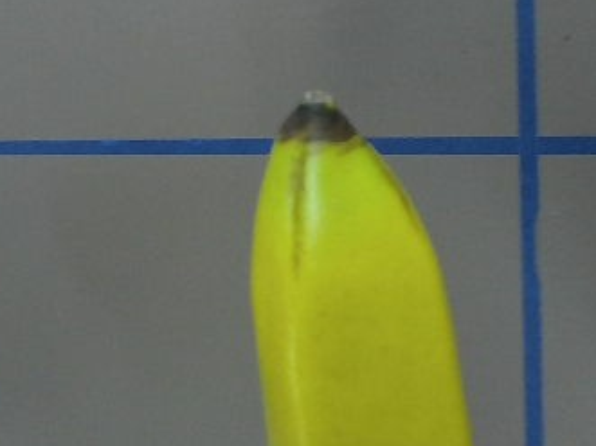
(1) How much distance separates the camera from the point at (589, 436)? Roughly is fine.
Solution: 0.46 metres
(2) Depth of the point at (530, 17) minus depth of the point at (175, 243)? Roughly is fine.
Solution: -0.11 metres
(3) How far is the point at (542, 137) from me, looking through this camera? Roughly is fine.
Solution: 0.44 metres
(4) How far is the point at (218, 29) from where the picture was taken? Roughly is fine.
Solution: 0.50 metres
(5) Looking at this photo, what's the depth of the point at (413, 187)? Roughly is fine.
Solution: 0.47 metres
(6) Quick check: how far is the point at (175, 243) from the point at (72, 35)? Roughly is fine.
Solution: 0.15 metres
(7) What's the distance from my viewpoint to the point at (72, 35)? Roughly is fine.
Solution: 0.54 metres
